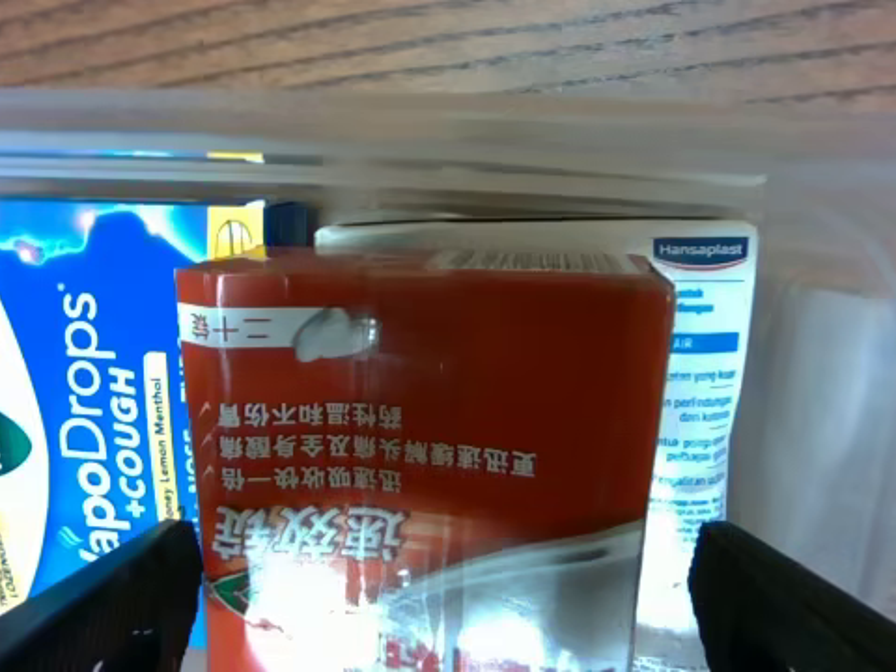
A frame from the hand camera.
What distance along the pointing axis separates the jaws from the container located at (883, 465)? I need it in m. 0.053 m
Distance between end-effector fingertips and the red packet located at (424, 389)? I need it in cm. 3.1 cm
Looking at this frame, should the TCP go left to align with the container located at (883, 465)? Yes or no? no
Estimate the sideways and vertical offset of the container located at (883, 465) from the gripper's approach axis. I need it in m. right: 0.112 m and down: 0.022 m
